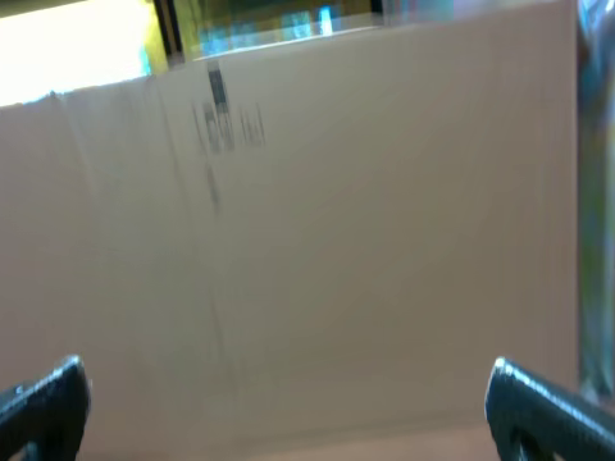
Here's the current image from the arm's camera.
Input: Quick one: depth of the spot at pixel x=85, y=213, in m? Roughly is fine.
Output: 0.68m
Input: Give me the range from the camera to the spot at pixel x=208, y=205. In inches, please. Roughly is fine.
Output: 27in
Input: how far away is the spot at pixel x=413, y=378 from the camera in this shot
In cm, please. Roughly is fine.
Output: 79cm
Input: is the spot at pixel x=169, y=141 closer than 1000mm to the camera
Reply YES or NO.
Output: YES
